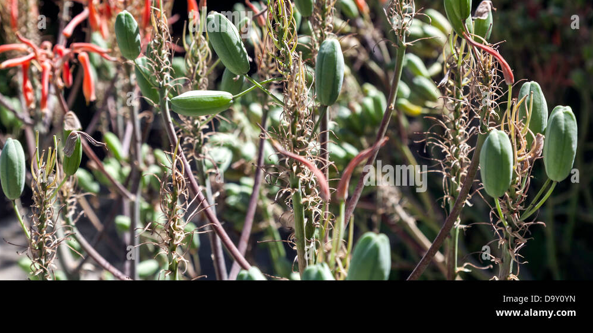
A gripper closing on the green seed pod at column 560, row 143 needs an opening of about 1.1 cm.
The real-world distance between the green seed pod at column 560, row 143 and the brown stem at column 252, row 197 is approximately 13.3 cm.
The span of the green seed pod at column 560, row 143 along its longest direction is 2.5 cm.
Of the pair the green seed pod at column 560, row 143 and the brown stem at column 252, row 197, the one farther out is the brown stem.
